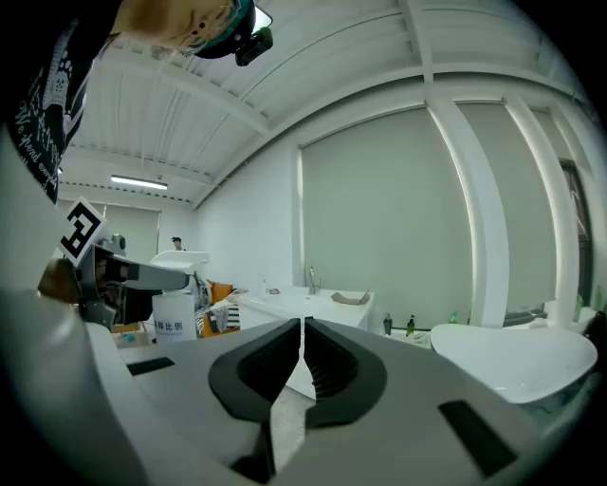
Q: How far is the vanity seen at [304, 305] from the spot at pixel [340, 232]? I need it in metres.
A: 0.76m
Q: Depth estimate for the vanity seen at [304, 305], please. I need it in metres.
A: 1.01m
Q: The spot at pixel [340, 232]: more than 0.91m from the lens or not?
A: yep
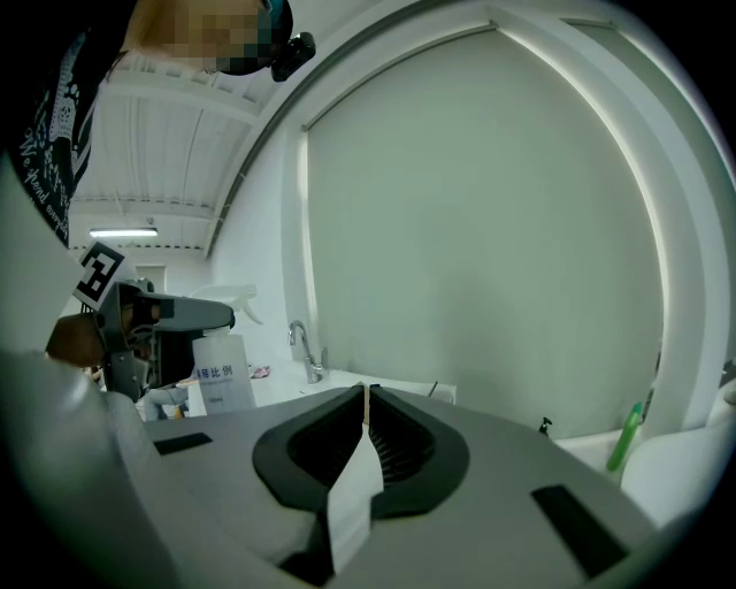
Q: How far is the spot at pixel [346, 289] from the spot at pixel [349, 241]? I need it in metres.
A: 0.24m
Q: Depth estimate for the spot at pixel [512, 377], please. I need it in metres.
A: 0.46m
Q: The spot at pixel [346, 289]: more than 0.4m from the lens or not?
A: yep
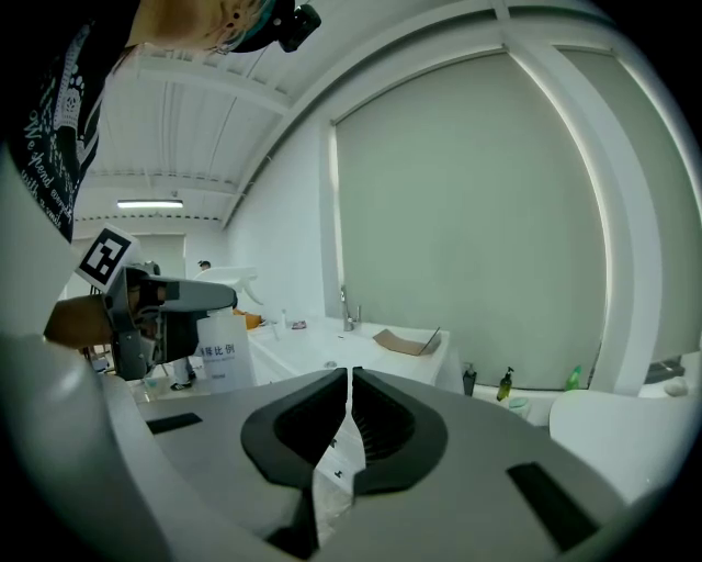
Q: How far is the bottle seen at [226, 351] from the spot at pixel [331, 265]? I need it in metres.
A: 1.06m
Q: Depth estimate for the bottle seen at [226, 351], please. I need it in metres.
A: 0.16m
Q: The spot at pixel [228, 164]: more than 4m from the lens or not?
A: nope
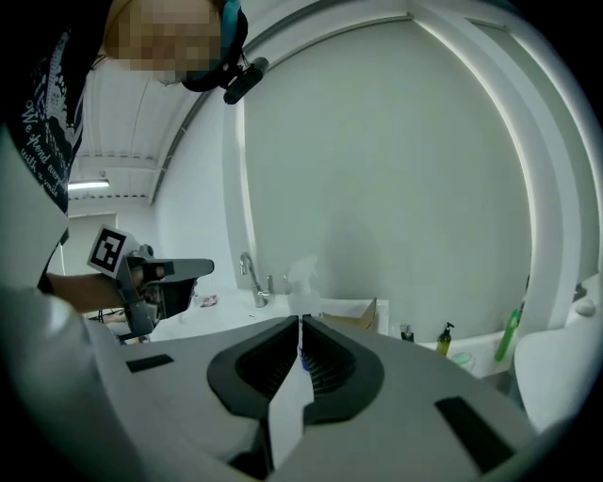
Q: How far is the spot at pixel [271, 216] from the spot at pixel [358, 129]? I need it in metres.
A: 0.67m
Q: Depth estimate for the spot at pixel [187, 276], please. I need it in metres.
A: 0.16m
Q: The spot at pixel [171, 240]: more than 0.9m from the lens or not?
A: yep
